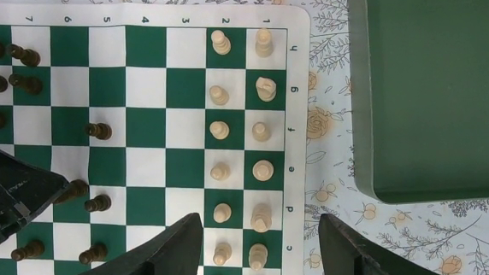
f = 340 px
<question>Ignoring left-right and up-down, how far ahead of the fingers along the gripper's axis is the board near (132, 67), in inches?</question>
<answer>Roughly 8 in.</answer>
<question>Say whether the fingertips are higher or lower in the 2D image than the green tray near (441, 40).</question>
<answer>Lower.</answer>
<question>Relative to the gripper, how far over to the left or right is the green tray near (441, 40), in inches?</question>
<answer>Right 7 in.</answer>
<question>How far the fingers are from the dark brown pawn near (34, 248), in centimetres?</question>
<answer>Roughly 27 cm.</answer>
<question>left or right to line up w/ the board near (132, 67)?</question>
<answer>Left.</answer>
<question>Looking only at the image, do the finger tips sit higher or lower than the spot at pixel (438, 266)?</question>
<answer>Higher.</answer>
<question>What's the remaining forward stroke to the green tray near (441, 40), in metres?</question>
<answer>Roughly 0.21 m.</answer>
